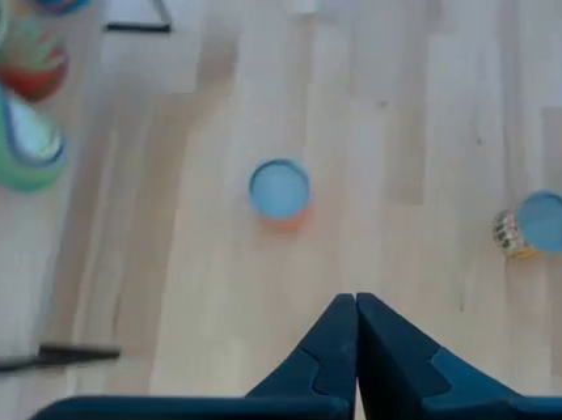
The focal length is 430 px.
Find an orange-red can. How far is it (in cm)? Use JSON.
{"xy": [279, 192], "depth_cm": 44.0}
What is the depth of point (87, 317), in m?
0.463
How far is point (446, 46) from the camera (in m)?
0.535
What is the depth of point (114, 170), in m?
0.497
